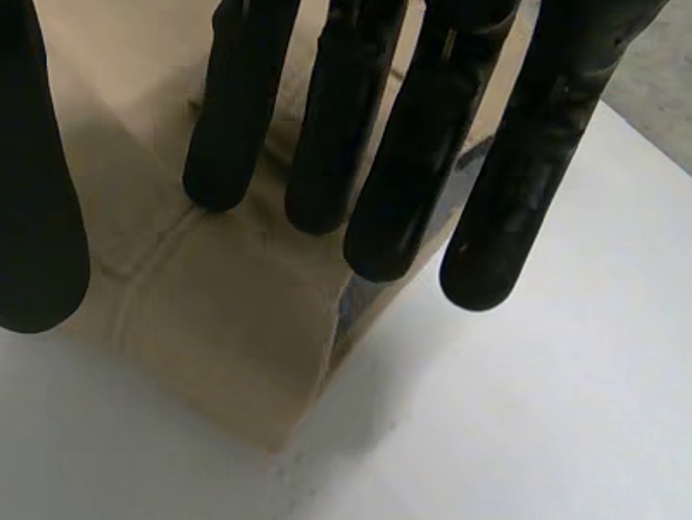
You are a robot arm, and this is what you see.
From the spot at (673, 114), how far is the spot at (428, 446) (inches)? No need to be exact. Answer: ~21 inches
What's the additional depth of the spot at (623, 182) compared with the spot at (415, 368) (inches)? No need to be exact. Answer: ~12 inches
So how far away from us is the spot at (121, 356) in this picture (inches)? No need to be exact. Answer: ~5 inches
which one is more distant the spot at (446, 325) or the spot at (673, 114) Answer: The spot at (673, 114)
Is it more than 17 inches from the camera to the spot at (428, 446)? True or false? Answer: False
